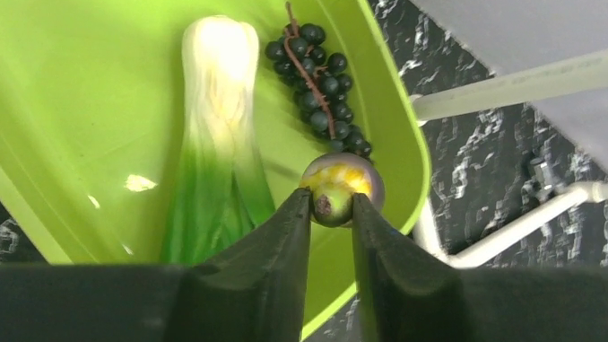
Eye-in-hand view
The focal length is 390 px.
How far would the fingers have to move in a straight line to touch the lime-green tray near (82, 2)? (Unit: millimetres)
261
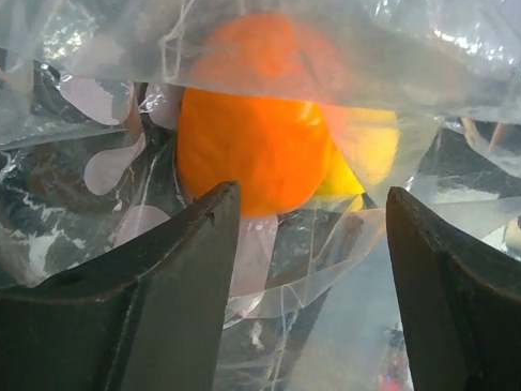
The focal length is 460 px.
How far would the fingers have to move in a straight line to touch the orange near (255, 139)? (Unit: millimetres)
26
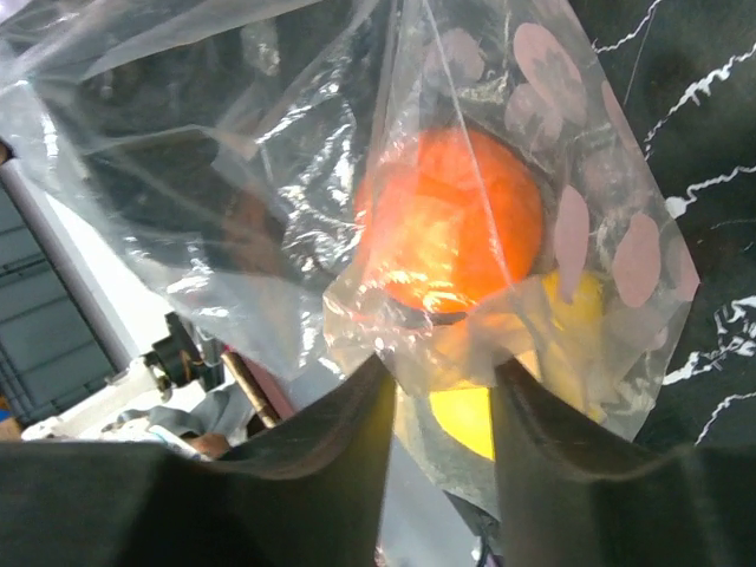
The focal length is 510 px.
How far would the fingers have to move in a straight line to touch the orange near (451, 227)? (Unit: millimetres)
37
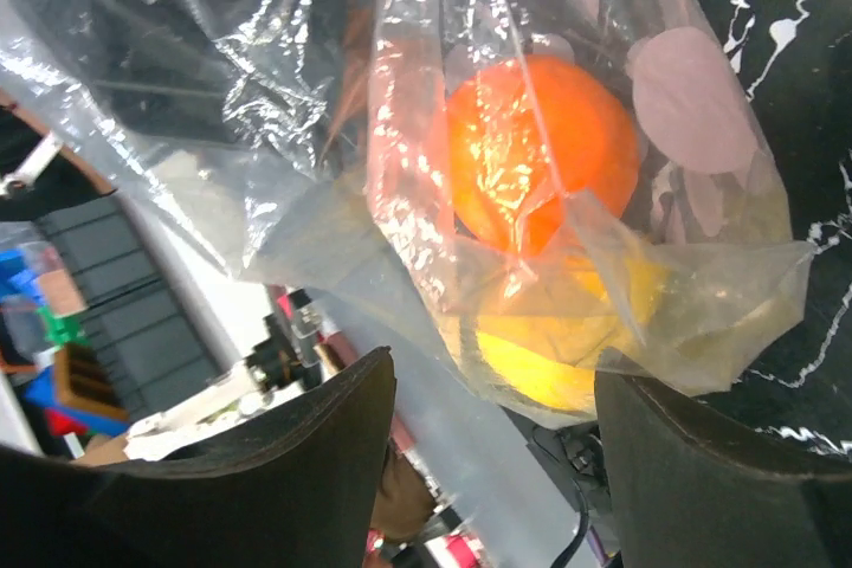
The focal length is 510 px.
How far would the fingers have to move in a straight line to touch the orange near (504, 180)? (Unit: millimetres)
54
